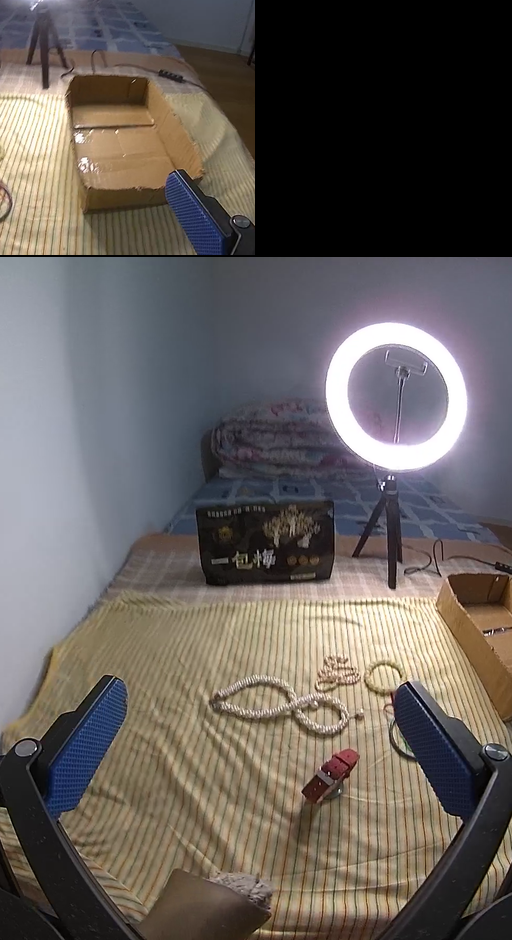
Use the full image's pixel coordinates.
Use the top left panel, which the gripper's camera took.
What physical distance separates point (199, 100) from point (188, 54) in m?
1.380

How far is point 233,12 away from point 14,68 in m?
1.985

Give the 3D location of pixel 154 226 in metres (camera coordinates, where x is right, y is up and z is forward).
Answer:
(0.043, -0.133, 0.310)

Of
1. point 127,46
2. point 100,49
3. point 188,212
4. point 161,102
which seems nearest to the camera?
point 188,212

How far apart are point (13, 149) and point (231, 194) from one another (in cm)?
37.4

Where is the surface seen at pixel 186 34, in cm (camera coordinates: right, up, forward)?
(53.6, 75.3, 191.4)

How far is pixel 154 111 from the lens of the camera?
1.555 feet

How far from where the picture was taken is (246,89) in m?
1.524

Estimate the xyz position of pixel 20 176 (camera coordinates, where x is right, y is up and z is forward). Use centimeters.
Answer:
(-15.2, -7.6, 32.5)

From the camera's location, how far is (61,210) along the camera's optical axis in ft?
0.989

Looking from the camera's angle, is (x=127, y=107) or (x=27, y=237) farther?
(x=127, y=107)

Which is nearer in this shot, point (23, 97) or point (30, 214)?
point (30, 214)

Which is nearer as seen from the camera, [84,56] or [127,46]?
[84,56]

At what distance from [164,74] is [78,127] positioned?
331 mm

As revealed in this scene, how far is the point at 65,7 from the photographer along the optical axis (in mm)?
1155

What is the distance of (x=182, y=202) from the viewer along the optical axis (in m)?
0.101

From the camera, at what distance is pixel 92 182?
341 millimetres

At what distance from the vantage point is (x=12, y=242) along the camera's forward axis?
24.8 centimetres

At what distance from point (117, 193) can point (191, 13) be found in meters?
1.900

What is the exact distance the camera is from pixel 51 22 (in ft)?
1.643

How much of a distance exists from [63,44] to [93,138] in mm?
500

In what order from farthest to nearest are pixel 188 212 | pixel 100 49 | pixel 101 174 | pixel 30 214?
pixel 100 49 > pixel 101 174 > pixel 30 214 > pixel 188 212

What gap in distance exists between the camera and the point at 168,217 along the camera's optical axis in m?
0.323
